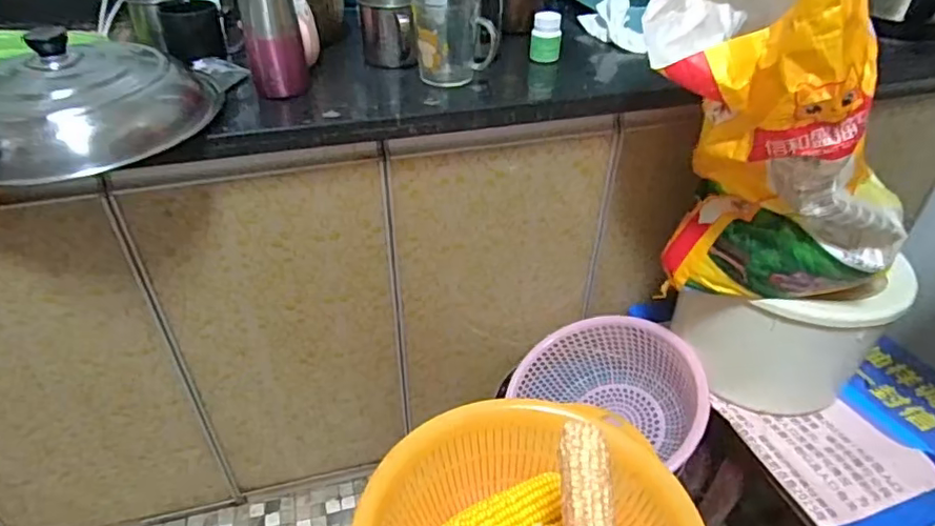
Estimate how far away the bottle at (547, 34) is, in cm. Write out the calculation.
Edge pixels: (549, 10), (543, 64)
Actual size ≈ 7.8 cm
Size in pixels = sqrt((549 - 543)^2 + (64 - 10)^2) = 54 px
Focal length ≈ 590 px
Distance from the camera = focal length * actual size / size in pixels = 590 * 7.8 / 54 = 85.2 cm
